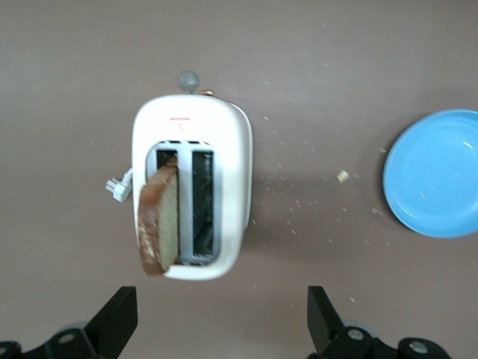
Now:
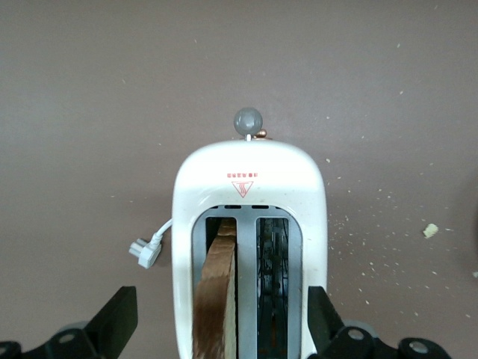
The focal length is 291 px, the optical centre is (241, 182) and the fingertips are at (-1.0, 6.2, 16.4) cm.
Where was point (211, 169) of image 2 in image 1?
[159, 114]
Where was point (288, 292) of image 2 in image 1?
[213, 205]
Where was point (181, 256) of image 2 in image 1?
[138, 177]
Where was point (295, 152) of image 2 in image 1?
[219, 103]
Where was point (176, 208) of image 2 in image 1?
[135, 142]
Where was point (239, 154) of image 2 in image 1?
[179, 103]
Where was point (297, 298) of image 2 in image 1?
[219, 208]
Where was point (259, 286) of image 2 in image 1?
[194, 201]
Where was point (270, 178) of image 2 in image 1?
[200, 121]
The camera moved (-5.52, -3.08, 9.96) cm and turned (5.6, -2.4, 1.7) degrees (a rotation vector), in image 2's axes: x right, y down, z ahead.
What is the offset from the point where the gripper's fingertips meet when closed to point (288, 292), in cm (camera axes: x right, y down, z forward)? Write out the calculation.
In image 1: (213, 205)
Lens distortion: small
With the camera's turn undone = (213, 205) rotated by (-5.6, 2.4, -1.7) degrees = (226, 234)
Disparity in x = 226 - 288 = -62 px
Pixels from centre = 226 - 241 = -15 px
Depth = (focal length * move right - pixels from centre * move ahead) / disparity = (291 * (-5.52) - (-15) * 9.96) / (-62) = (-1606.32 - (-149.4)) / (-62) = -1456.92 / (-62) = 23.5 cm
Right of the camera = (x - centre x) * depth / focal length = (288 - 241) * 23.5 / 291 = 3.8 cm
Down from the camera = (y - centre y) * depth / focal length = (292 - 182) * 23.5 / 291 = 8.9 cm
From the fingertips = (right, down, depth) - fingertips = (3.8, 8.9, 23.5) - (-1.0, 6.2, 16.4) = (4.8, 2.7, 7.1) cm
Is that point where the fingertips would close? no
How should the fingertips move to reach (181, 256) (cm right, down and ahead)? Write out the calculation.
In image 1: (138, 177)
Lens distortion: small
With the camera's turn undone = (138, 177) rotated by (-5.6, 2.4, -1.7) degrees = (152, 208)
Disparity in y = 208 - 256 = -48 px
Pixels from centre = 208 - 182 = 26 px
Depth = (focal length * move down - pixels from centre * move ahead) / disparity = (291 * (-3.08) - 26 * 9.96) / (-48) = (-896.28 - 258.96) / (-48) = -1155.24 / (-48) = 24.1 cm
Right of the camera = (x - centre x) * depth / focal length = (181 - 241) * 24.1 / 291 = -5.0 cm
Down from the camera = (y - centre y) * depth / focal length = (256 - 182) * 24.1 / 291 = 6.1 cm
From the fingertips = (right, down, depth) - fingertips = (-5.0, 6.1, 24.1) - (-1.0, 6.2, 16.4) = (-4.0, -0.1, 7.7) cm
Is that point where the fingertips would close? no
